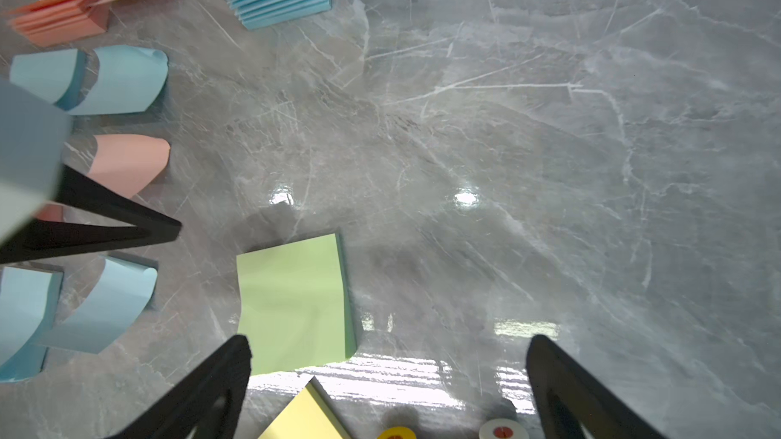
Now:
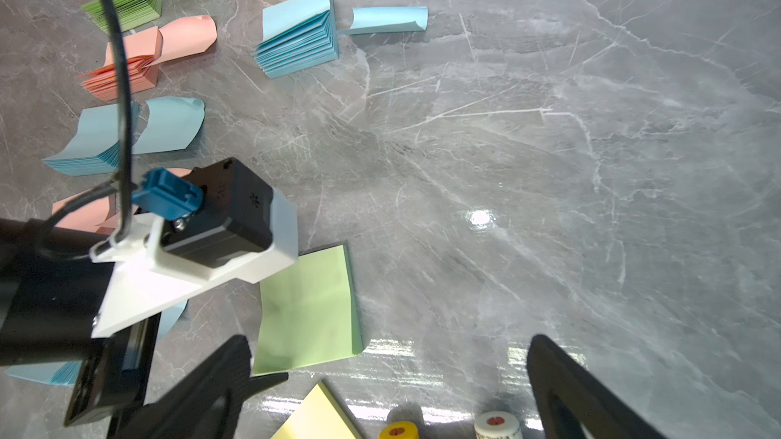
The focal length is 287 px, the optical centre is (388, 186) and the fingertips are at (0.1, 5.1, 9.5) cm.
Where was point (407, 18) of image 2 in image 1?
out of view
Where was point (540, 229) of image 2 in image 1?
[560, 223]
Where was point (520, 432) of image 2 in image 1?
out of view
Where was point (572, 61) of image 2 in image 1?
[608, 29]
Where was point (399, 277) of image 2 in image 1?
[399, 271]
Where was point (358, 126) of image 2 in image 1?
[354, 94]
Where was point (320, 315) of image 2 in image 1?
[308, 311]
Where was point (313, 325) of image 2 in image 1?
[300, 322]
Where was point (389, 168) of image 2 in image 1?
[390, 146]
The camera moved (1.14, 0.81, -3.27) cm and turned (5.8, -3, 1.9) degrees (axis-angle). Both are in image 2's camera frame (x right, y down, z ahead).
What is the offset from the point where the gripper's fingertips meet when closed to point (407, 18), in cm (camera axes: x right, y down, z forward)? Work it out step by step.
Same point in image 1: out of view, so can't triangulate
Depth by eye ~ 26.8 cm
Right of the camera ~ 1.7 cm
Down from the camera ~ -14.7 cm
Offset = (right, down, depth) - fingertips = (1.7, -14.7, 26.8) - (0.1, 5.1, 9.5) = (1.6, -19.8, 17.3) cm
Between the fingers? no
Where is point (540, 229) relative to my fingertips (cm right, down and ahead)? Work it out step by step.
Same point in image 1: (560, 223)
Lens distortion: small
Corrected for the turn = (560, 223) rotated by (-5.8, 3, -1.9) degrees = (586, 249)
Disparity in x = 586 - 540 = 46 px
Pixels from centre = 586 - 388 = 198 px
Depth = (focal length * move right - pixels from centre * move ahead) / disparity = (287 * 1.14 - 198 * (-3.27)) / 46 = (327.18 - (-647.46)) / 46 = 974.64 / 46 = 21.2 cm
Right of the camera ~ 11.3 cm
Down from the camera ~ 2.9 cm
Offset = (right, down, depth) - fingertips = (11.3, 2.9, 21.2) - (0.1, 5.1, 9.5) = (11.2, -2.2, 11.7) cm
Between the fingers? no
